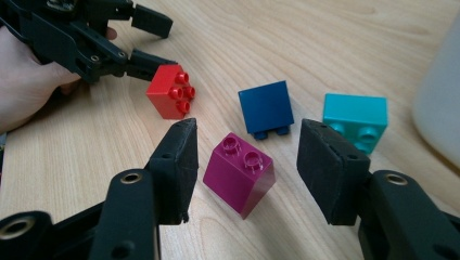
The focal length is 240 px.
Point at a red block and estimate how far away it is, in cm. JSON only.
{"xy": [169, 93], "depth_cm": 17.1}
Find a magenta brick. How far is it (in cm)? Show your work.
Location: (239, 178)
Opposite edges: (213, 152), (264, 194)
Apparent span = √((264 - 213)² + (194 - 152)²) = 66 px
Actual span ≈ 3.8 cm
Distance = focal length · actual span / apparent span = 240 · 3.8 / 66 = 13.8 cm
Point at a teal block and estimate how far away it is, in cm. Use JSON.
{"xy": [355, 115], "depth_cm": 12.6}
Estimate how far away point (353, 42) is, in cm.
20.1
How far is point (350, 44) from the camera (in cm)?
20.0
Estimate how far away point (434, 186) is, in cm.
12.6
